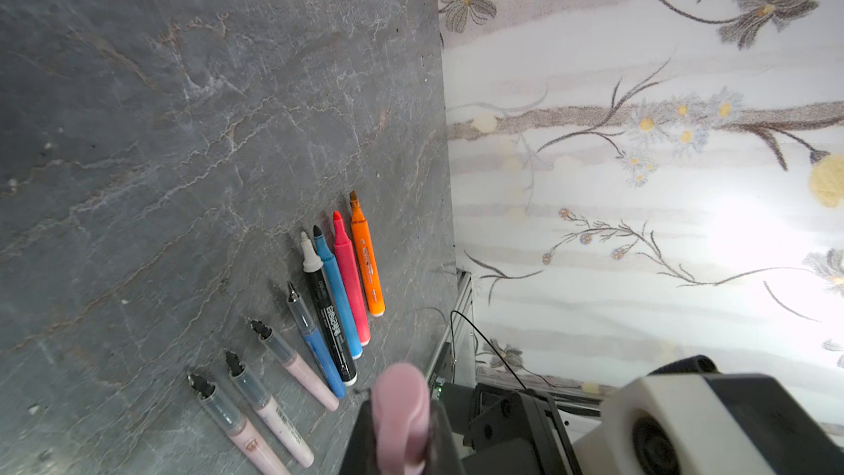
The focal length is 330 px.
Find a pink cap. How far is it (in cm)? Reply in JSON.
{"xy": [400, 391], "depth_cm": 6.8}
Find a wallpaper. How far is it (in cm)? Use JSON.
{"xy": [654, 64], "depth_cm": 51.9}
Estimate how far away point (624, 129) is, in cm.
56.3
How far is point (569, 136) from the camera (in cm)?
59.8
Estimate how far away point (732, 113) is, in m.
0.51
